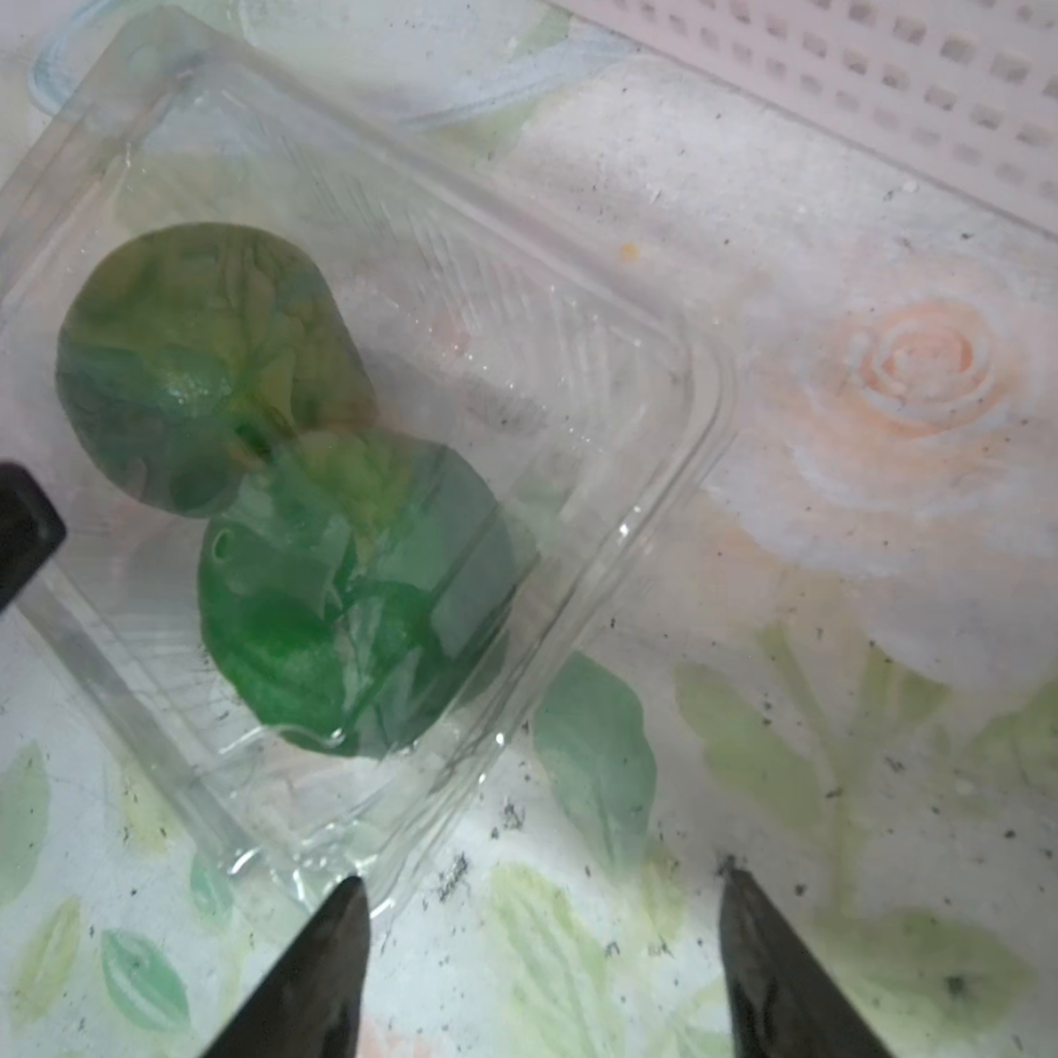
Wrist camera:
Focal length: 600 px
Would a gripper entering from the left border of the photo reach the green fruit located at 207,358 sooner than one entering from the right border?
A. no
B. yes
B. yes

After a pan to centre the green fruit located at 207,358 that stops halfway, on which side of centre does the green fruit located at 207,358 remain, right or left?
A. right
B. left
B. left

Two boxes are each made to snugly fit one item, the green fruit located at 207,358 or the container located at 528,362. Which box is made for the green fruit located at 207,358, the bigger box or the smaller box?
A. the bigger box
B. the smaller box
B. the smaller box

